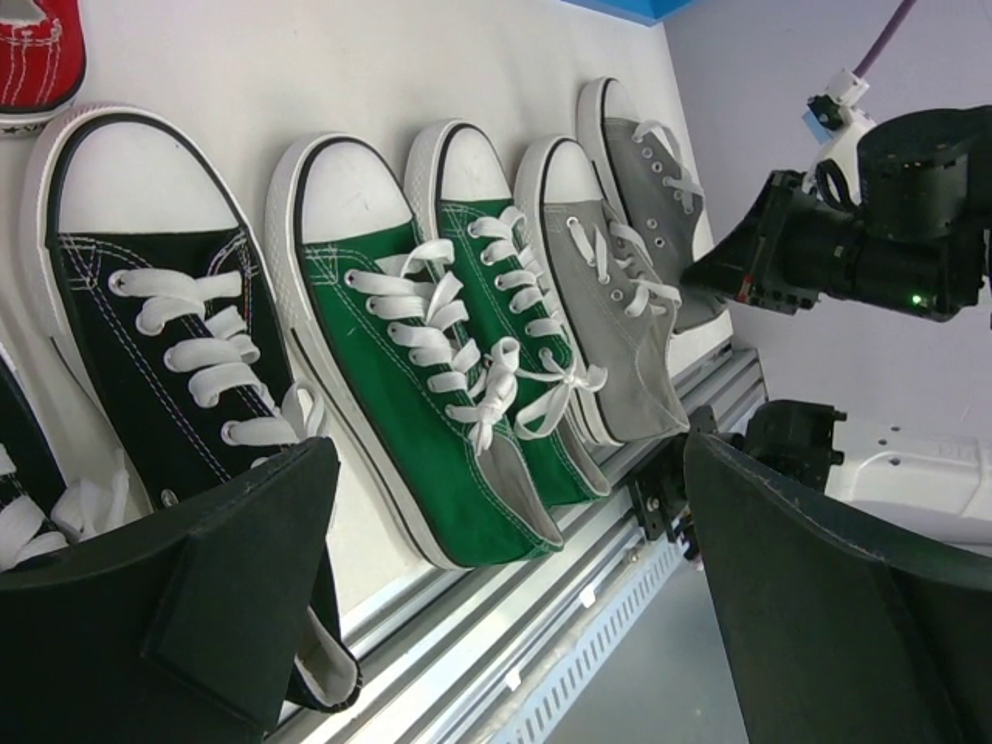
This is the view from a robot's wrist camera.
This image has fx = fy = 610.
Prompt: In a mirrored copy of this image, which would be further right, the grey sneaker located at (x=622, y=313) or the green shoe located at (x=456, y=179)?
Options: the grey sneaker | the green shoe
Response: the green shoe

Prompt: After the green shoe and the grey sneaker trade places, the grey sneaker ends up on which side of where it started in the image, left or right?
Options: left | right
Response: left

